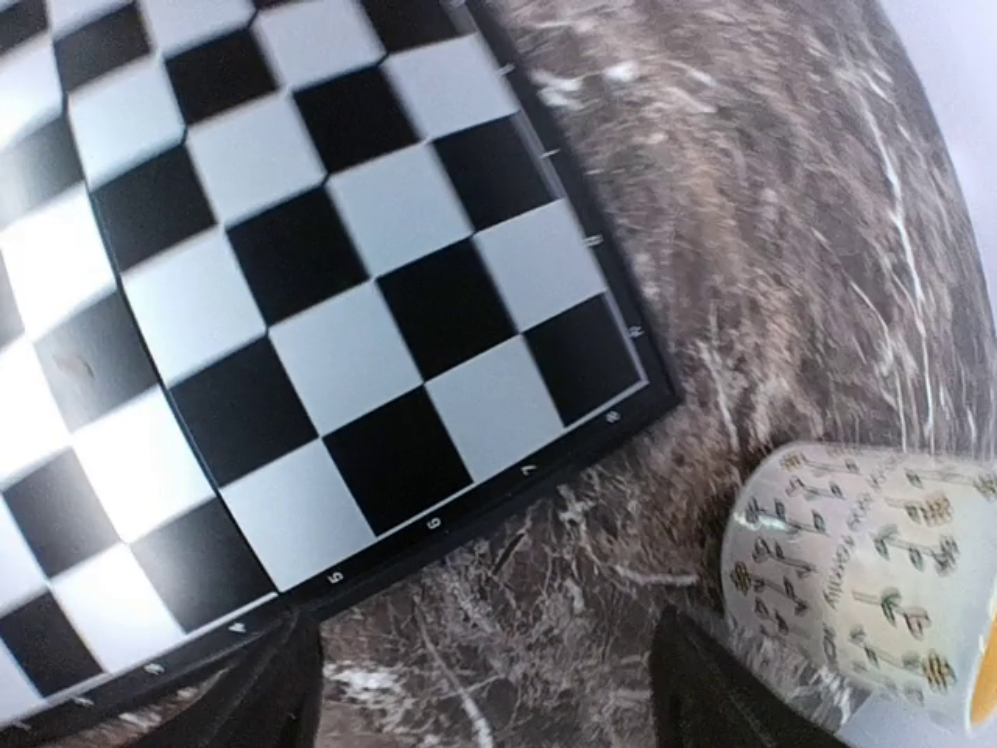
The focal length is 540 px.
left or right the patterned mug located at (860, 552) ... Right.
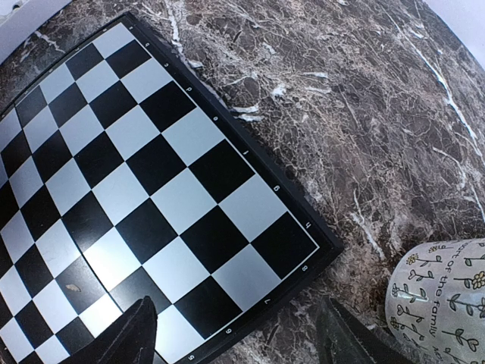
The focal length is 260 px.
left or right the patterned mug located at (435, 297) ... Right.
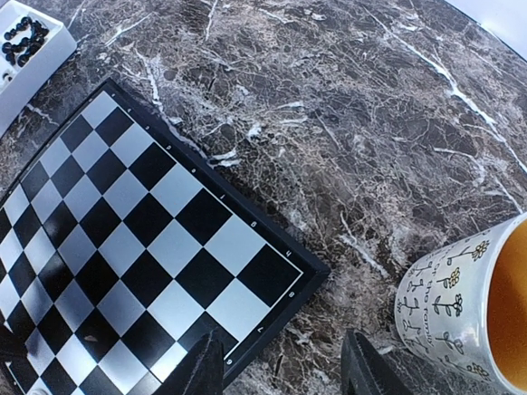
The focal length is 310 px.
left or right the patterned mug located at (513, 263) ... Right.
